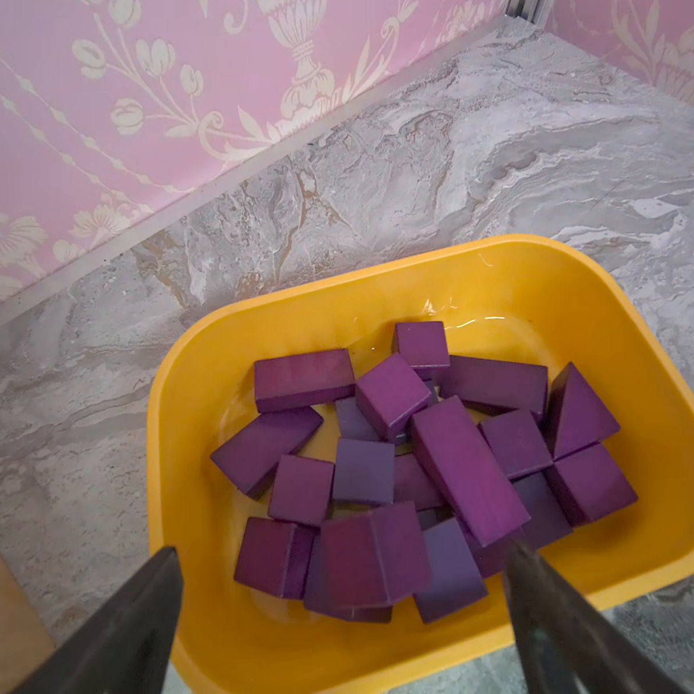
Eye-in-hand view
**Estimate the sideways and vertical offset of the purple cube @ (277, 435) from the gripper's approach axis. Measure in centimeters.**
3.9 centimeters to the left, 5.9 centimeters down.

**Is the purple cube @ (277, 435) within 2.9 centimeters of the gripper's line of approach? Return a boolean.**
False

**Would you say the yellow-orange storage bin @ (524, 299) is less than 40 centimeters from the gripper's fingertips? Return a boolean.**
True

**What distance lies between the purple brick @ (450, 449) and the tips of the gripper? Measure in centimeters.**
About 11.4 centimeters.

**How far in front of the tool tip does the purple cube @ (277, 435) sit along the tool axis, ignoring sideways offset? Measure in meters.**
About 0.116 meters.

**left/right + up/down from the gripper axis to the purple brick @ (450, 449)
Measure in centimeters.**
5.3 centimeters to the right, 4.6 centimeters down.

